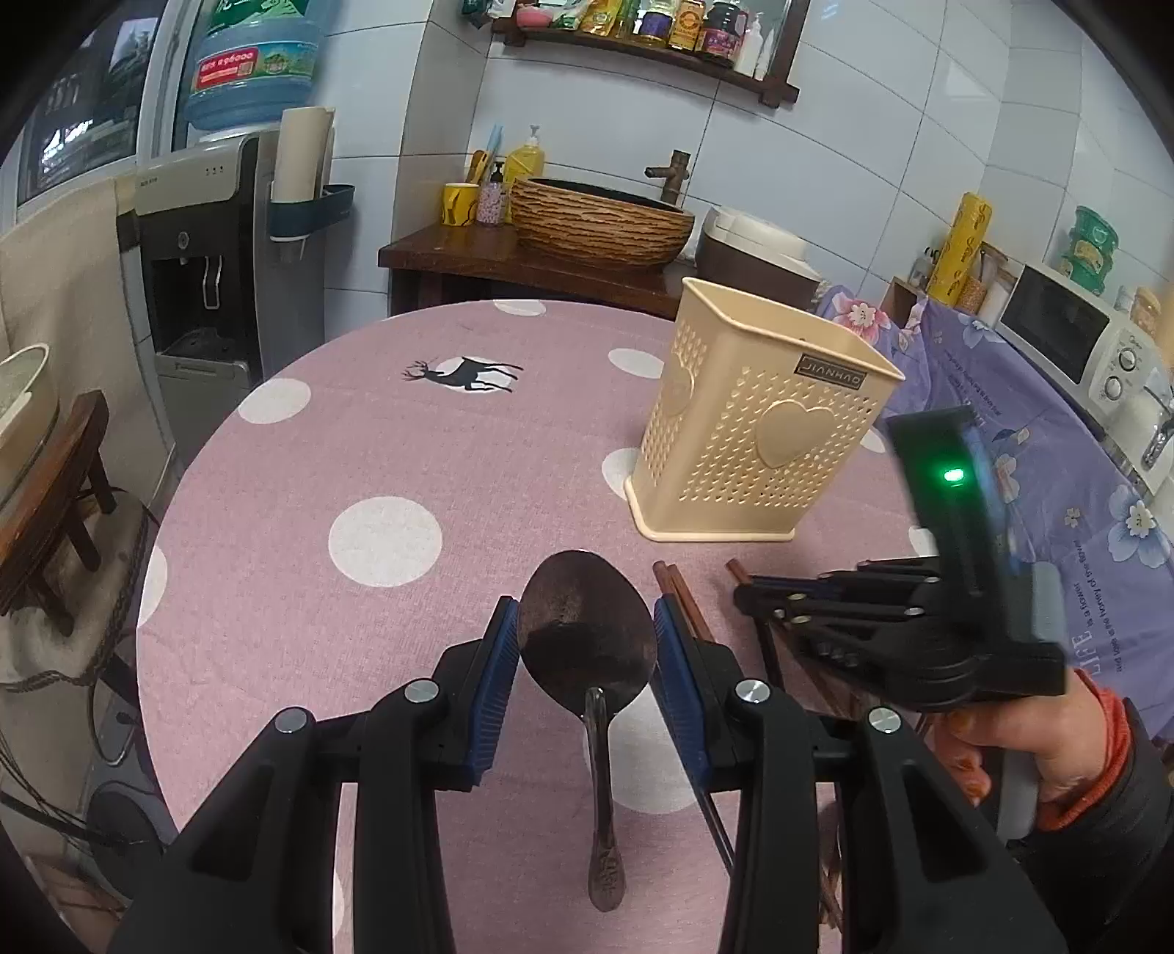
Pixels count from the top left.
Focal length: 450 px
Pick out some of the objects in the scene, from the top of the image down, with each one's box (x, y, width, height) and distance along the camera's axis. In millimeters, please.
- yellow soap bottle: [503, 125, 42, 97]; 880 mm
- bronze faucet: [645, 150, 46, 55]; 877 mm
- brown woven basin: [510, 178, 184, 88]; 689 mm
- yellow cup: [441, 183, 39, 43]; 862 mm
- beige plastic basket: [624, 278, 280, 264]; 224 mm

